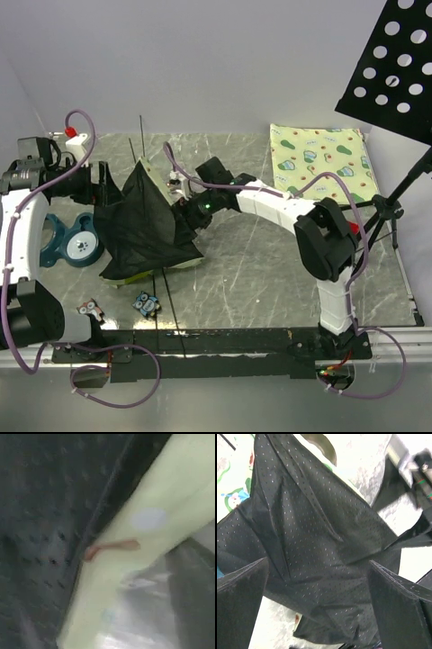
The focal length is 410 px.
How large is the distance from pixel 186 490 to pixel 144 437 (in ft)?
0.064

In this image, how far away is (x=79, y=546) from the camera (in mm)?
127

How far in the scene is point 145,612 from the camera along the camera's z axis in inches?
9.87

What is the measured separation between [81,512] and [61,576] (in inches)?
1.14

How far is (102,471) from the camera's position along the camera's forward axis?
10.8cm

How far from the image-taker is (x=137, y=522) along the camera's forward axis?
0.113m

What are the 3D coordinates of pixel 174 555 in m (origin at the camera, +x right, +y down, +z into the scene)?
(0.023, 0.004, 0.144)

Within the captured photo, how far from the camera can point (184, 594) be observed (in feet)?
0.442

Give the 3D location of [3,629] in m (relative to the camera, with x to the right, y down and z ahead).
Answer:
(-0.042, 0.035, 0.171)

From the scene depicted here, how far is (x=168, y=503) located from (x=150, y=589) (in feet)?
0.466

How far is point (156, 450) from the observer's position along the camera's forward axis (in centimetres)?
9.4

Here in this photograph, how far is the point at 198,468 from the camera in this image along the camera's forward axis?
0.325 ft

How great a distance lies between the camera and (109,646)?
27.0 centimetres

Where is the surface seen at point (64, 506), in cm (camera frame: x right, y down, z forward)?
(-1.3, -1.1, 12.5)

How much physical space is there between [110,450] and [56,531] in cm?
3.9

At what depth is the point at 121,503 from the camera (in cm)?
10.8

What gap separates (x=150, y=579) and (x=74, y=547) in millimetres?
122
